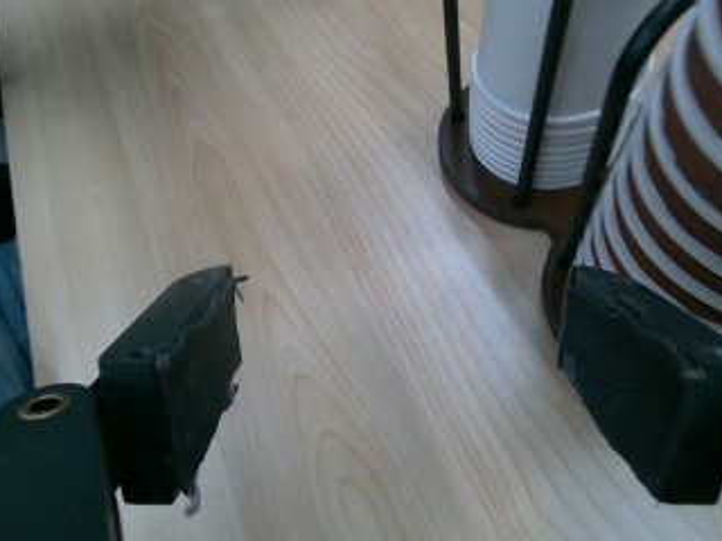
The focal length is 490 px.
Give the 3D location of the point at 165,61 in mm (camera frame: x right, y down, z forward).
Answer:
(-144, -154, 358)

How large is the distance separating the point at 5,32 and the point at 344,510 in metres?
0.479

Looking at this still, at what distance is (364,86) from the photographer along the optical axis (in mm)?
311

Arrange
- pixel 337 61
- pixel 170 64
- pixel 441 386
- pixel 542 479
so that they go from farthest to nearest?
pixel 170 64
pixel 337 61
pixel 441 386
pixel 542 479

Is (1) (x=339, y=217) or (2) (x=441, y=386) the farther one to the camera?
(1) (x=339, y=217)

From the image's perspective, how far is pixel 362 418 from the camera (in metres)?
0.214

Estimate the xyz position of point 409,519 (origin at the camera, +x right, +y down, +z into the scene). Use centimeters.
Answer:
(1.9, 9.8, 19.2)

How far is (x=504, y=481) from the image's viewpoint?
193 mm

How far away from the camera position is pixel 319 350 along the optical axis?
23.3 cm

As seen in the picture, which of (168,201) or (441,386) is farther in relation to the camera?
(168,201)

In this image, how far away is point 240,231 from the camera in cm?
27.4

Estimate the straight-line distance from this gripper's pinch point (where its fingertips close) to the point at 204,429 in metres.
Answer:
0.051

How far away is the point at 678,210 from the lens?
0.120 m

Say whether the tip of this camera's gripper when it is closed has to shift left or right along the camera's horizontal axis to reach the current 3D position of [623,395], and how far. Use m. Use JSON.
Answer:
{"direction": "right", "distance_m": 0.033}

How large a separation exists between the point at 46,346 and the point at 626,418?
280 millimetres

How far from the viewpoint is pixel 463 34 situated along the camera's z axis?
0.318 metres

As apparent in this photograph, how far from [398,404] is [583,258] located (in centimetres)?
9.8

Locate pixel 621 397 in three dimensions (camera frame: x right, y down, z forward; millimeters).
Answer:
(42, 20, 78)

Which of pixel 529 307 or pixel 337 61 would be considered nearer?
pixel 529 307

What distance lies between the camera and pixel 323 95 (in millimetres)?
313

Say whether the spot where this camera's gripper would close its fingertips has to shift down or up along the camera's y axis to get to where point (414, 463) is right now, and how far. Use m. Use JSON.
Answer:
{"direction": "down", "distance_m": 0.073}

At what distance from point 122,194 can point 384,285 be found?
0.179 meters

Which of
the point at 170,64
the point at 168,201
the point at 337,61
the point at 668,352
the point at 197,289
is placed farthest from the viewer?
the point at 170,64

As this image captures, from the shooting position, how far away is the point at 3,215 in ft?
1.198

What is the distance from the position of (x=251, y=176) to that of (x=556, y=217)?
6.74 inches

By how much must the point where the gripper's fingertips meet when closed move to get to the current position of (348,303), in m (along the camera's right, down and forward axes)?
(-0.015, 0.010, 0.129)

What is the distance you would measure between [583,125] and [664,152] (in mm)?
88
